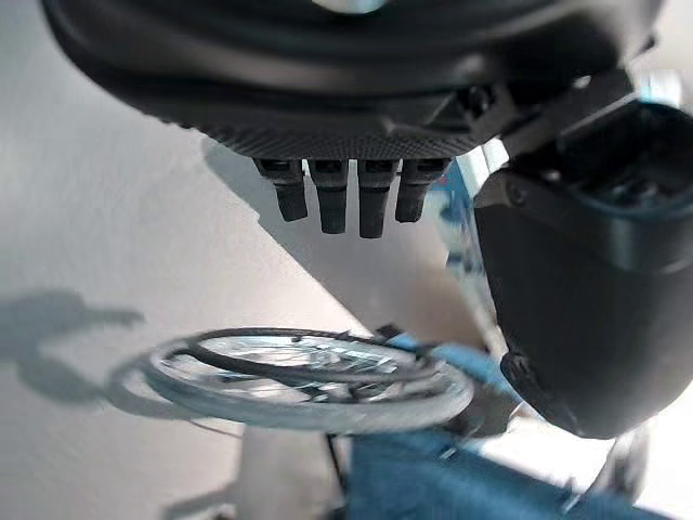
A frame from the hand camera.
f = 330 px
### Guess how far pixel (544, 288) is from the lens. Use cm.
6.7 cm.

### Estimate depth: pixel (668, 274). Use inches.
2.0 in.

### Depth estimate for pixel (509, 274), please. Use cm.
7.3 cm.

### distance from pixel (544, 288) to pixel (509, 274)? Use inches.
0.3 in.

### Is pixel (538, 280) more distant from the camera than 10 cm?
Nope.

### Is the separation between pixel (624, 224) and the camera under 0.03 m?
Nope.

